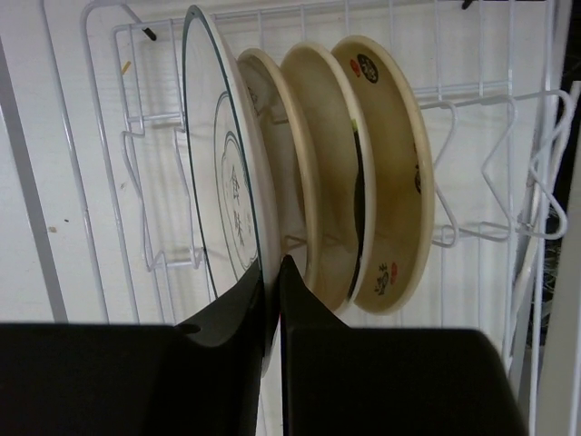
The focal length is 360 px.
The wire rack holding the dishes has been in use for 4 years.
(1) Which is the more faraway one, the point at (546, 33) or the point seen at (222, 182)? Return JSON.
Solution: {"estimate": "point at (546, 33)"}
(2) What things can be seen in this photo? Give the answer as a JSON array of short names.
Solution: ["plates", "white wire rack", "black gripper fingers", "white surface"]
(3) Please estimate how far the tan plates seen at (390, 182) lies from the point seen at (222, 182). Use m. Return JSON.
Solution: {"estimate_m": 0.091}
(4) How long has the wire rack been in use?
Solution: The wire rack has been in use for 4 years.
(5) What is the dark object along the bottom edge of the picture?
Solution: It is the black gripper, with its two fingers pointing up into the view.
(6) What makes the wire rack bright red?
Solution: It isn't red; the rack is white.
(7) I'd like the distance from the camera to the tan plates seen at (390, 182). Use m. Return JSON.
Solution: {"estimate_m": 0.161}
